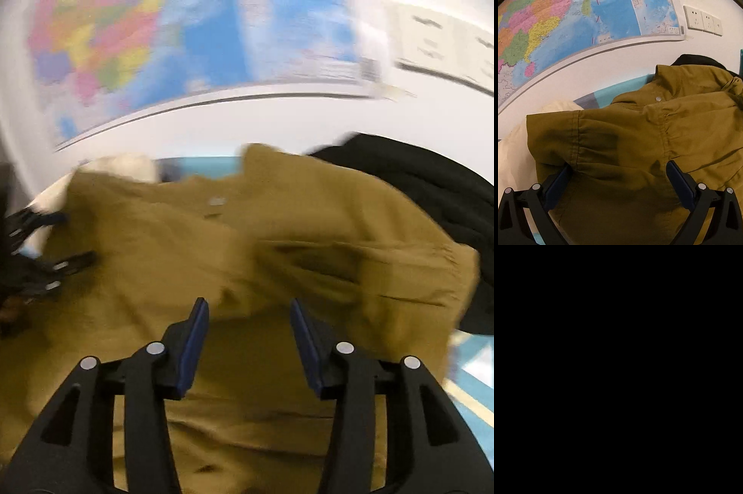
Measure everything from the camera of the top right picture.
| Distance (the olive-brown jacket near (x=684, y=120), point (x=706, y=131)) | 0.039 m. |
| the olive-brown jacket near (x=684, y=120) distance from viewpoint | 0.133 m. |
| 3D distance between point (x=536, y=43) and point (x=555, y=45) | 0.050 m. |
